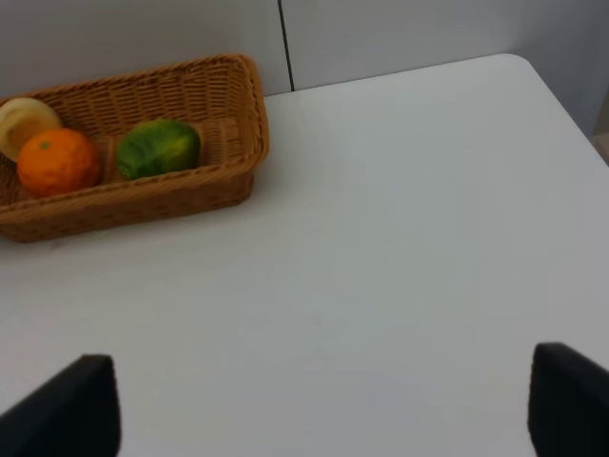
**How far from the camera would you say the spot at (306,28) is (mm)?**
The camera is 633 mm from the spot at (306,28).

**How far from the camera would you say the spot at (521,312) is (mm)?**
The camera is 436 mm from the spot at (521,312).

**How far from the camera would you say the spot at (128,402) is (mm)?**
The camera is 423 mm from the spot at (128,402).

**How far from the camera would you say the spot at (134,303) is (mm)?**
The camera is 488 mm from the spot at (134,303).

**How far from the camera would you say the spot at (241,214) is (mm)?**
The camera is 550 mm from the spot at (241,214).

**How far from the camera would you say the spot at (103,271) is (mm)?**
The camera is 518 mm from the spot at (103,271).

